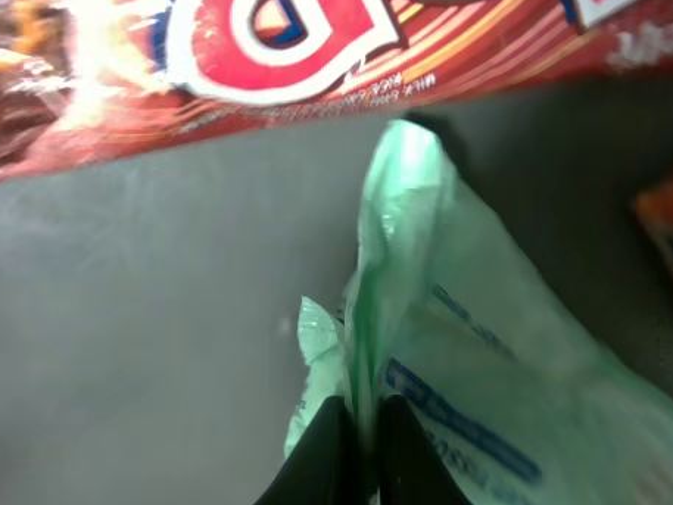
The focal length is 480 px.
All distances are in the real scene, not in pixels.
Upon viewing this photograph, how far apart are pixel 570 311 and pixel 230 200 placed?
8.3cm

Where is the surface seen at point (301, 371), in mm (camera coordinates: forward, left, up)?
(113, 8, -28)

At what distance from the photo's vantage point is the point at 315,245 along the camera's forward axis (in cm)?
10.1

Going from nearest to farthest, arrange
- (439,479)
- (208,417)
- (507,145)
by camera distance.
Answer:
(439,479), (507,145), (208,417)

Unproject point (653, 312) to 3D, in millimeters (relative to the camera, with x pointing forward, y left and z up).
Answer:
(116, -80, -15)

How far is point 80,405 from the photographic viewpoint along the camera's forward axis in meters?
0.113

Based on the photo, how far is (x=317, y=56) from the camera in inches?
2.77

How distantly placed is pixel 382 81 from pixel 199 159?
0.039 metres

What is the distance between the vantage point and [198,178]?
0.094m

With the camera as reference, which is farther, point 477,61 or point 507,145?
point 507,145

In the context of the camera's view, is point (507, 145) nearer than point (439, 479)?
No

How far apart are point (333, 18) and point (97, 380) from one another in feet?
0.305

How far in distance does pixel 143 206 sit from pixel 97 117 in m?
0.026

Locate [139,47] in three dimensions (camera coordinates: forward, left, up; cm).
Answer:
(6.8, 2.8, 2.9)

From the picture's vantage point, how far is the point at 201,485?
12.5 centimetres

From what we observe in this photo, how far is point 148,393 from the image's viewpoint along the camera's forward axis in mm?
113

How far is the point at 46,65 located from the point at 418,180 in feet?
0.206

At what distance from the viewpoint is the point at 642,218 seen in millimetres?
102

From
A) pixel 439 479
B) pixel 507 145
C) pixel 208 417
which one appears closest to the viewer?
pixel 439 479

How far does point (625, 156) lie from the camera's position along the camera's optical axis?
99 millimetres

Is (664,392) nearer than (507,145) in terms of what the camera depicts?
No

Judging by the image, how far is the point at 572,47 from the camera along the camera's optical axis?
2.93 inches

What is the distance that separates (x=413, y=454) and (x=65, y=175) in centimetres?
7.9
